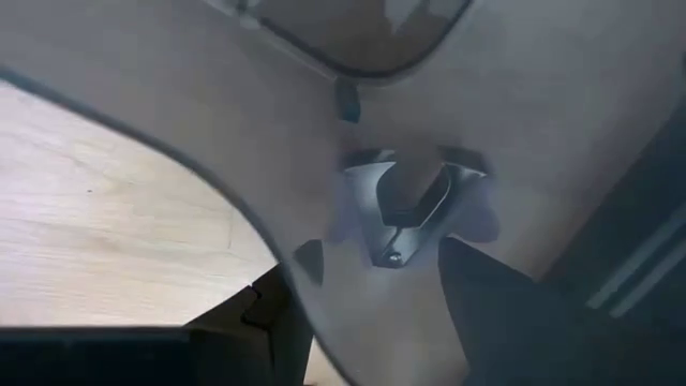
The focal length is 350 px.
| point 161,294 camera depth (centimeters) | 12.1 |
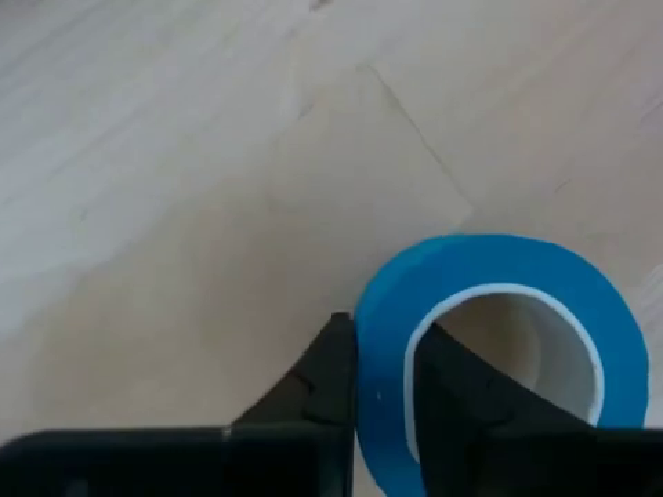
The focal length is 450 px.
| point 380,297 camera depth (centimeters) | 9.2 |
